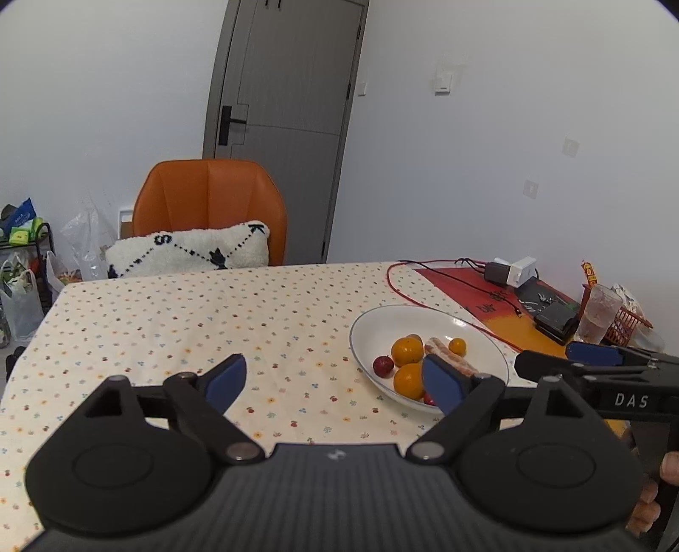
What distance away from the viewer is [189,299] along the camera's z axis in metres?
0.457

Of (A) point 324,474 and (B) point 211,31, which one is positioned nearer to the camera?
(A) point 324,474

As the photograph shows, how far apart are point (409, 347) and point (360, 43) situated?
2.100 meters

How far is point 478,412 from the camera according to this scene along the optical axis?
0.243 feet

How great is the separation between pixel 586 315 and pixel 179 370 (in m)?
0.699

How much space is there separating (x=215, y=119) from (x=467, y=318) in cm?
169.9

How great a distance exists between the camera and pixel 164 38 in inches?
45.61

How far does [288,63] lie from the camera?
1548mm

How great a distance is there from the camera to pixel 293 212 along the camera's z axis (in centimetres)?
204.4

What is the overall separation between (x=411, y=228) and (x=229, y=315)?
3.837 feet

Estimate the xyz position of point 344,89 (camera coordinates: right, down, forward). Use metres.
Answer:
(0.056, -1.261, 1.776)

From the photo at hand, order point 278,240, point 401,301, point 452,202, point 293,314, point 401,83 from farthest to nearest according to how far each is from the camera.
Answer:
point 401,83, point 452,202, point 278,240, point 401,301, point 293,314

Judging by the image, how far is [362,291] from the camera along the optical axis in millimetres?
575

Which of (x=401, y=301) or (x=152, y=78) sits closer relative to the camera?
(x=401, y=301)

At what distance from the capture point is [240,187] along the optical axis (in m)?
0.938

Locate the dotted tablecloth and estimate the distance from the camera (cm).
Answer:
(191, 323), 40.0 cm

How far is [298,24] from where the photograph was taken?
143.5cm

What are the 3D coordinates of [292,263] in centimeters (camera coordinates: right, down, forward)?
(-31.1, -14.4, 221.7)
